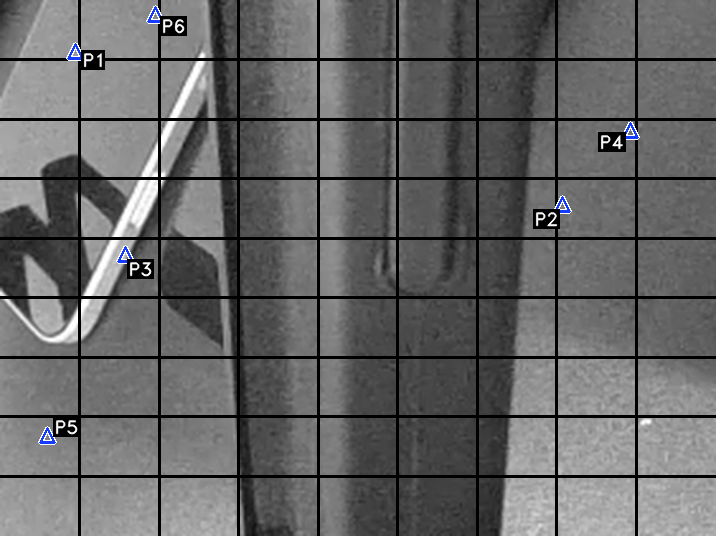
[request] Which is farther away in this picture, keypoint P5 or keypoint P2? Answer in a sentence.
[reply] That would be keypoint P5.
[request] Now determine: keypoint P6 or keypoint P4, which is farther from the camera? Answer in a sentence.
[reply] Keypoint P6 is the farther one.
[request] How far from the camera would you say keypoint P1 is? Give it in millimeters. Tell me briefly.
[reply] 287 millimeters.
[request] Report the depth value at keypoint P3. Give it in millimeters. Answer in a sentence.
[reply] The camera is 271 millimeters from keypoint P3.
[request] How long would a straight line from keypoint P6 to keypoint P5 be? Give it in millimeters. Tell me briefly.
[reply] About 121 millimeters.
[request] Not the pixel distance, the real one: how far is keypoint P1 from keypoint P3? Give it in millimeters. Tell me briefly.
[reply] About 62 millimeters apart.
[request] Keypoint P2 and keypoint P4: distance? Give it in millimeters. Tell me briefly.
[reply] Just about 20 millimeters.
